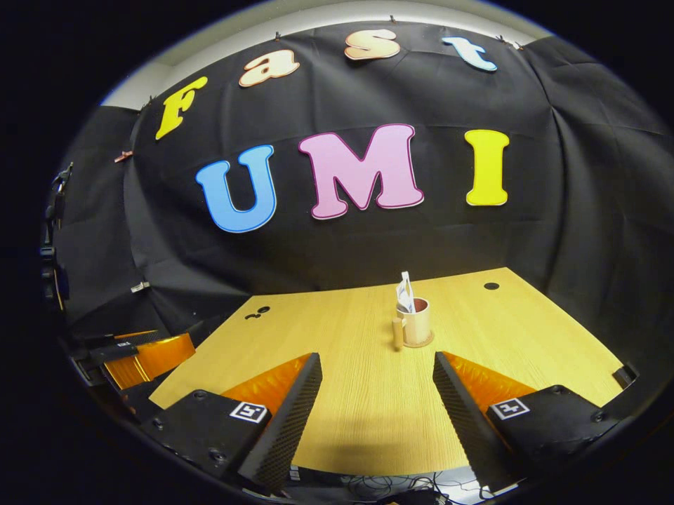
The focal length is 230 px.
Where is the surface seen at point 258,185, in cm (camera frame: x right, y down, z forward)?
(-26.2, -24.7, 68.0)

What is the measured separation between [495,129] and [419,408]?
0.898m

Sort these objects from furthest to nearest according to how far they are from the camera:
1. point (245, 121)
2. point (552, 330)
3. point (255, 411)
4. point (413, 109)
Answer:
1. point (245, 121)
2. point (413, 109)
3. point (552, 330)
4. point (255, 411)

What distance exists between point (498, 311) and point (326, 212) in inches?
24.07

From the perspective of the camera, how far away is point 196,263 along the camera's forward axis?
2.743 feet

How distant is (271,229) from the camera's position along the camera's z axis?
754mm

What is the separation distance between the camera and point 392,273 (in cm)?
78.8

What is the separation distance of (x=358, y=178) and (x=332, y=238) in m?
0.237

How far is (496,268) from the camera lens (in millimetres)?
714

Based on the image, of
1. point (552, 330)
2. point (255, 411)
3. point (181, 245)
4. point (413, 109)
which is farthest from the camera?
point (181, 245)

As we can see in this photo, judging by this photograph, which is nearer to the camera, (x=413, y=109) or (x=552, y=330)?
(x=552, y=330)

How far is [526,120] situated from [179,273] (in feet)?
5.116

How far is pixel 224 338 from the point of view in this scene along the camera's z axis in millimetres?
617

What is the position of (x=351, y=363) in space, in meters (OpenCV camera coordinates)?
(0.024, 0.271, 0.430)

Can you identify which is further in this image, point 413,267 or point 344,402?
point 413,267

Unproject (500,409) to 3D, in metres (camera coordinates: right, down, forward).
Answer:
(0.064, 0.074, 0.051)

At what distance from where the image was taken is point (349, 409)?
30.3 cm

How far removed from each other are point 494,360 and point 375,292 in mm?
495

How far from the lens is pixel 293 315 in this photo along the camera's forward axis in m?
0.710

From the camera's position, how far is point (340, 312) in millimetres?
676

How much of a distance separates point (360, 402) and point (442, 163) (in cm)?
74.1

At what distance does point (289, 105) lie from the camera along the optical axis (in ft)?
1.859
